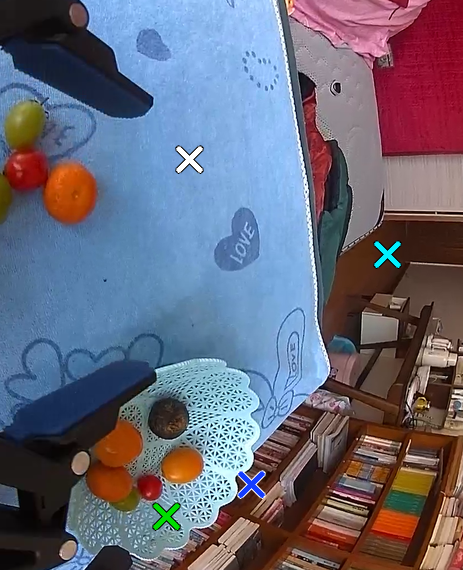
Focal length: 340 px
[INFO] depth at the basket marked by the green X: 0.292 m
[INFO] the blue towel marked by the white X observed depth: 0.293 m
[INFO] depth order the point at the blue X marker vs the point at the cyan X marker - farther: the point at the cyan X marker
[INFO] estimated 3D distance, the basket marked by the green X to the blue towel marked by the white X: 0.355 m
